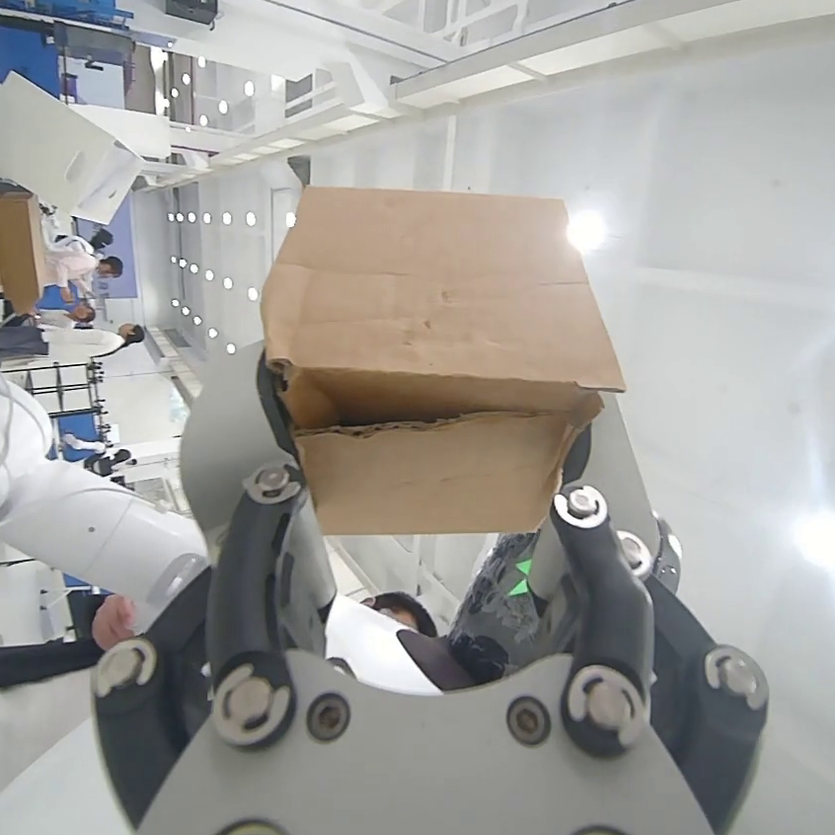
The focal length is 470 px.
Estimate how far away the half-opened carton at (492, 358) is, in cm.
10.2
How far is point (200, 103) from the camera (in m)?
7.302
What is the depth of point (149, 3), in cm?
554.2
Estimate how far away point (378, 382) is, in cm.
10.1
